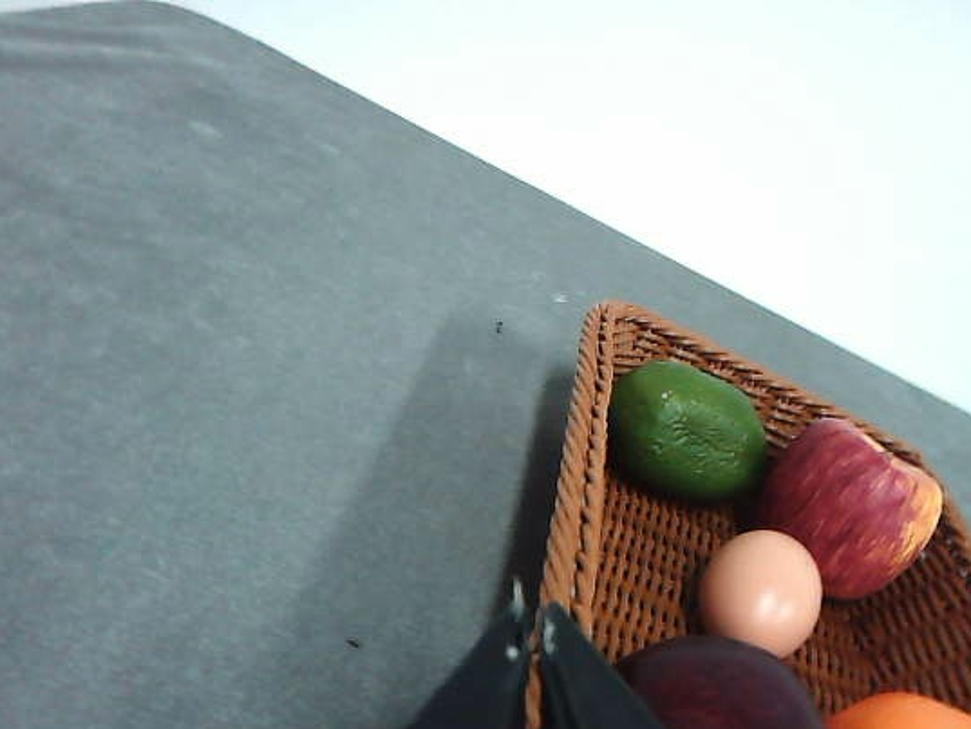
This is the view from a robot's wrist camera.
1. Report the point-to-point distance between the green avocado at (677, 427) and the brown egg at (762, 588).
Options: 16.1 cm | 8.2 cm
8.2 cm
